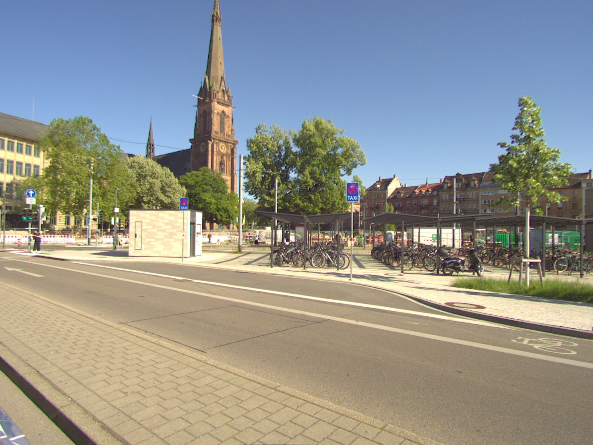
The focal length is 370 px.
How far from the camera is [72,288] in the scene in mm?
9589

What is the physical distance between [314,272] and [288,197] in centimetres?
4582

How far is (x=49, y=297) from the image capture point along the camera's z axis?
8.04 m

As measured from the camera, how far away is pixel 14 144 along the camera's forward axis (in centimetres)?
6908

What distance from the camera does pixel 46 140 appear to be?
2333 inches

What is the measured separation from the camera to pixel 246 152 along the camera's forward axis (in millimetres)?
61330

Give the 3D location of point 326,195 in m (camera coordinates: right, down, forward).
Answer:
(4.63, -4.11, 58.13)

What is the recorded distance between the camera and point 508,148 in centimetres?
1188

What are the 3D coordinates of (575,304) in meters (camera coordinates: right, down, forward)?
(6.34, 1.82, 8.74)

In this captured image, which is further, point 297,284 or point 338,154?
point 338,154

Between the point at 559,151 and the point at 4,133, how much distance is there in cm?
8386

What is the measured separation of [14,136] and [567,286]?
281 ft

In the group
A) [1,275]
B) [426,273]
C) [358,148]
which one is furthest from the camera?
[358,148]

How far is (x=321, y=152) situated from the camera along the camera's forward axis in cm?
5659

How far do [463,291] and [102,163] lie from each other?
6218 centimetres

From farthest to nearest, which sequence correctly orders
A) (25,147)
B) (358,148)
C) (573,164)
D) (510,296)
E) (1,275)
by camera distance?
(25,147) → (358,148) → (1,275) → (573,164) → (510,296)

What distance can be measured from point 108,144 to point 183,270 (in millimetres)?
58585

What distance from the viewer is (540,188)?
1085cm

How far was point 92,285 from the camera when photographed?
10.3 meters

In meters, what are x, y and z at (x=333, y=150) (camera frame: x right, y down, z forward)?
(6.20, -11.90, 62.98)

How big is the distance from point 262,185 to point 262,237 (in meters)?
15.9

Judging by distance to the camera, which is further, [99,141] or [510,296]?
[99,141]

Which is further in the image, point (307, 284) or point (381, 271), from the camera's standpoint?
point (381, 271)
